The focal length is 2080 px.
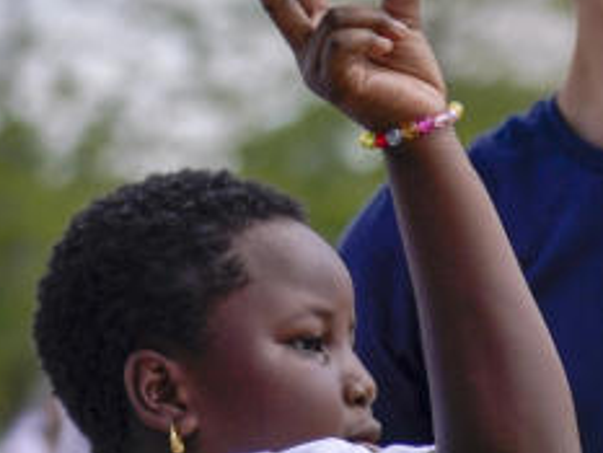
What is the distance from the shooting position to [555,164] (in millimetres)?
3143

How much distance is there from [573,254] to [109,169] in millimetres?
23230

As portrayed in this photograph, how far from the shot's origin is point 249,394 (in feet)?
7.35

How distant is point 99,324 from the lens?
2388 mm

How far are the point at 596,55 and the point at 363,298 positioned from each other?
0.53m

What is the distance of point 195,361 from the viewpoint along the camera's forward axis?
7.48 feet

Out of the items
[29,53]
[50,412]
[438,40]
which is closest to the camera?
[50,412]

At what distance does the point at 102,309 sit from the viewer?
239 centimetres

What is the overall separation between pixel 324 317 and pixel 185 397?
0.58ft

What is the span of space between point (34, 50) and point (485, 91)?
6787mm

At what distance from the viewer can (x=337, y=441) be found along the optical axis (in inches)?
82.4

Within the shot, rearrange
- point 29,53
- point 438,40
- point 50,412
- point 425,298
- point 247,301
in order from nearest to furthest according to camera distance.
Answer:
point 425,298 → point 247,301 → point 50,412 → point 438,40 → point 29,53

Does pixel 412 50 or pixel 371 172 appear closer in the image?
pixel 412 50

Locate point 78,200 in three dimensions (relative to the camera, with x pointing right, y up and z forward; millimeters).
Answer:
(-2813, 327, 26581)

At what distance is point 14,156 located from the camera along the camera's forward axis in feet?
89.1

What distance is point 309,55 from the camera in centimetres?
197

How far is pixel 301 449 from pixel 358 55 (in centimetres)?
40

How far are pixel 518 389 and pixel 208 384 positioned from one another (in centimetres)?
51

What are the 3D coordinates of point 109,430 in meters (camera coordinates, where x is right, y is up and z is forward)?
(-0.22, -0.23, 2.40)

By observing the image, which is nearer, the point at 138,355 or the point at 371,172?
the point at 138,355

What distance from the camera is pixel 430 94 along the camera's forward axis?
1.95 m

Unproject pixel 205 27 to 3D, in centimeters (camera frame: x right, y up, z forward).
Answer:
(-110, 229, 2406)

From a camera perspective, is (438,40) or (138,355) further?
(438,40)
